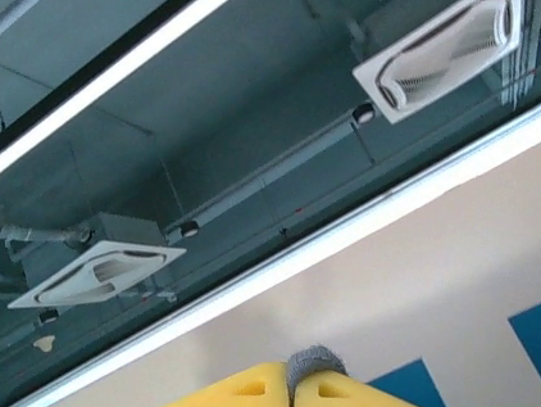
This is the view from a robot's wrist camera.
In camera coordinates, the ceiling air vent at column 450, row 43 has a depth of 2.77 m.
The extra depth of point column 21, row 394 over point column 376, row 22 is 1.36 m.
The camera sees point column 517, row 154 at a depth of 0.66 m.
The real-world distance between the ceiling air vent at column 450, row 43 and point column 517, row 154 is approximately 2.36 m.
